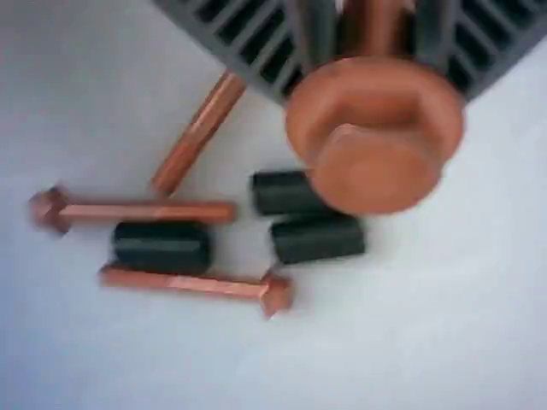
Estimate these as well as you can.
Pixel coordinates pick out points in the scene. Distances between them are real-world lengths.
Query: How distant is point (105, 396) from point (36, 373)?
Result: 5.0 centimetres or so.
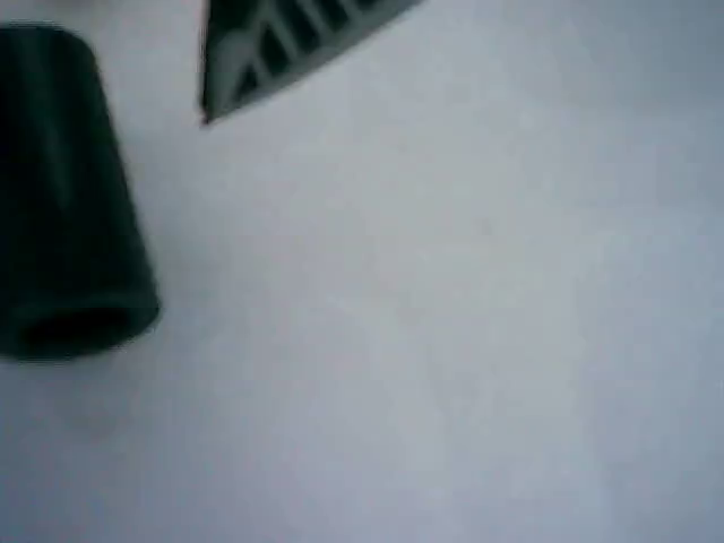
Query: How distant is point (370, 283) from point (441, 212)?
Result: 3.3 centimetres or so.
